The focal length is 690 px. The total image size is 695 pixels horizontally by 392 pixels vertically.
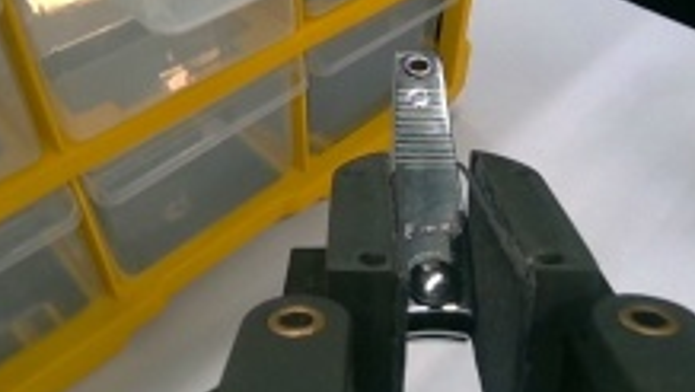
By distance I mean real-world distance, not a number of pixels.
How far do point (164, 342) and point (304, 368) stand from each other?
297mm

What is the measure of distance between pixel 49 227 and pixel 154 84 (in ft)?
0.225

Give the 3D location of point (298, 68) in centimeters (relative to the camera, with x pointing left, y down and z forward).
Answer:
(2.3, -6.1, 32.9)

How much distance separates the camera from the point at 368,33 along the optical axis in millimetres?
354

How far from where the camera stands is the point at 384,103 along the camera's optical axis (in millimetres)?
427

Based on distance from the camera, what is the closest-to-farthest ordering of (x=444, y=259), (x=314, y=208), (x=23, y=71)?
1. (x=444, y=259)
2. (x=23, y=71)
3. (x=314, y=208)

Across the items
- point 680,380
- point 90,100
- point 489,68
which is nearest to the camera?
point 680,380

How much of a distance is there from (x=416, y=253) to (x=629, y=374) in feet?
0.114

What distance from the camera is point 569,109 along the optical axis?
1.544 ft

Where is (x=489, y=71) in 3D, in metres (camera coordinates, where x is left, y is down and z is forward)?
(-0.103, -0.090, 0.497)

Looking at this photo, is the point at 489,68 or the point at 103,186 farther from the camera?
the point at 489,68

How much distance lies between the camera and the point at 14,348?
30.8 centimetres

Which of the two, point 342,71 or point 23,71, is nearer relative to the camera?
point 23,71

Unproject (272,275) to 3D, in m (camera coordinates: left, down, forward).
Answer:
(0.040, 0.042, 0.372)

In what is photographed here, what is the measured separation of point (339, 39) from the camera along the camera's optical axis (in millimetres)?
341

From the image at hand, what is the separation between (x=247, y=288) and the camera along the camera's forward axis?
36.6cm

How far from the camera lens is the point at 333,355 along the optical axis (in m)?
0.067

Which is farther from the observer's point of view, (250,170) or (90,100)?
(250,170)

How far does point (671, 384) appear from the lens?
0.061 m

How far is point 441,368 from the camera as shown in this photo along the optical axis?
0.340 m

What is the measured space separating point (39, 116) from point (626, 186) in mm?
334

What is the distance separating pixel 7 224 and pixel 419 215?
0.692 ft

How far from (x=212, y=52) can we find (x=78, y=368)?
0.518 feet
